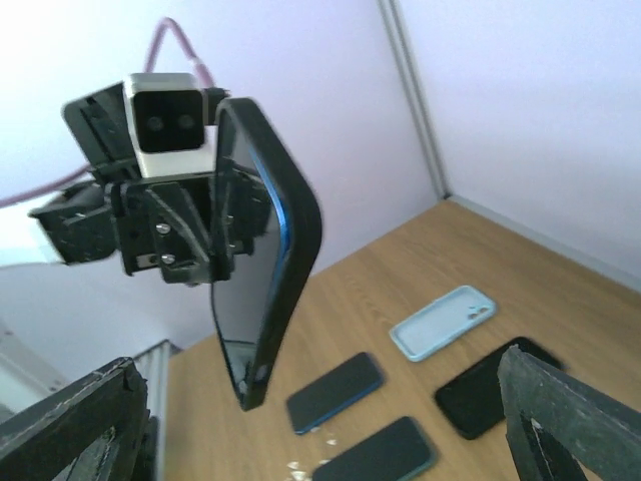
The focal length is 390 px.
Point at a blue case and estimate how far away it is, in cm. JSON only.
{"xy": [464, 308], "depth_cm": 60.1}
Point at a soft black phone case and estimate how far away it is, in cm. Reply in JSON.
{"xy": [397, 453], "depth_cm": 46.2}
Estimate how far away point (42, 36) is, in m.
0.607
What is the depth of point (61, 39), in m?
0.615
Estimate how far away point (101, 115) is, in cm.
29.3
